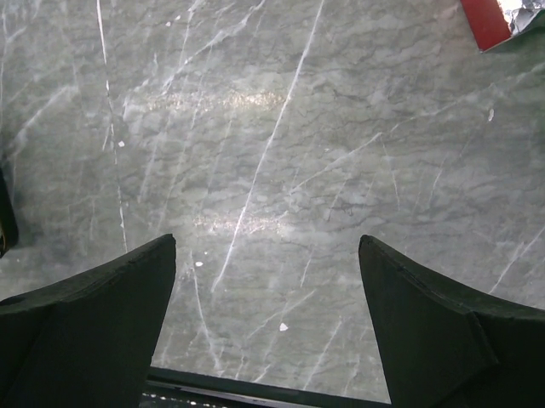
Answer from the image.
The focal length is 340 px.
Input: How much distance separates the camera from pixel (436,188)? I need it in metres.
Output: 0.28 metres
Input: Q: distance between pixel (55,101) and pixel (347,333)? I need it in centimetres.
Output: 37 centimetres
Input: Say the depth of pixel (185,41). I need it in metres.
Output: 0.29 metres
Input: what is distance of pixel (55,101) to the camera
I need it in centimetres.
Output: 34 centimetres
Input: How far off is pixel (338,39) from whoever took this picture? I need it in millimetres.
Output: 269 millimetres
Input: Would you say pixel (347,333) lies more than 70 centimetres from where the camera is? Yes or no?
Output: no
